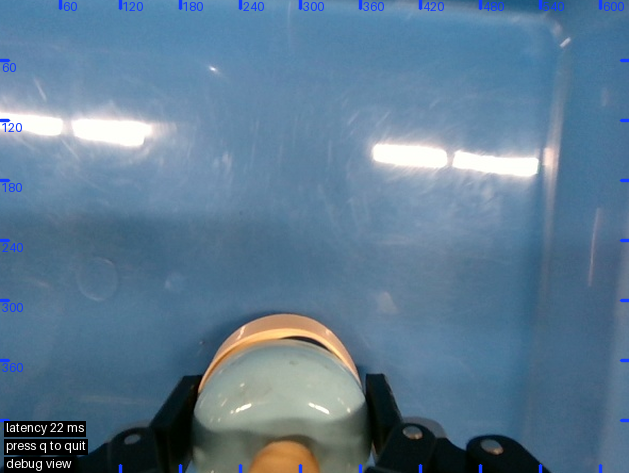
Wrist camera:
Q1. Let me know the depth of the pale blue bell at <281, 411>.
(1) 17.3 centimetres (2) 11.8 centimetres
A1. 2

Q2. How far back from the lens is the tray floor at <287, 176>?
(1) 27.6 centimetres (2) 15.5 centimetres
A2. 2

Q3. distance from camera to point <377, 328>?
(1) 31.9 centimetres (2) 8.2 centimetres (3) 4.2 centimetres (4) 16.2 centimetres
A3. 4

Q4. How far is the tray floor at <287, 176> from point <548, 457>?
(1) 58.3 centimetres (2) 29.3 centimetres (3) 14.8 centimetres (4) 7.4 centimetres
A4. 3

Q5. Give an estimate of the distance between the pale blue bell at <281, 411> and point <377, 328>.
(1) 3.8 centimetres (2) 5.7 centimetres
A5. 2

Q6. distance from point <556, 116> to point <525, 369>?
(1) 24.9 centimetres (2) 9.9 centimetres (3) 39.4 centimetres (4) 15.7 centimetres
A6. 2

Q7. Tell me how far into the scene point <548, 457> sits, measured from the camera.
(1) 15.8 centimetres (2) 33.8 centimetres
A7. 1

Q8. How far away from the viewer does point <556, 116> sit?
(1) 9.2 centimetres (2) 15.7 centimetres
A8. 2

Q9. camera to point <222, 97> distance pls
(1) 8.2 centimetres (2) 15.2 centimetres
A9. 2

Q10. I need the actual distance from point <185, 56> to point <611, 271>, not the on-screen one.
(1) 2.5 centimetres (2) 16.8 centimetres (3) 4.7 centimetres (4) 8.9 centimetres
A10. 2

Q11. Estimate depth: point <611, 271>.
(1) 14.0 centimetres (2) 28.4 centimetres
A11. 1

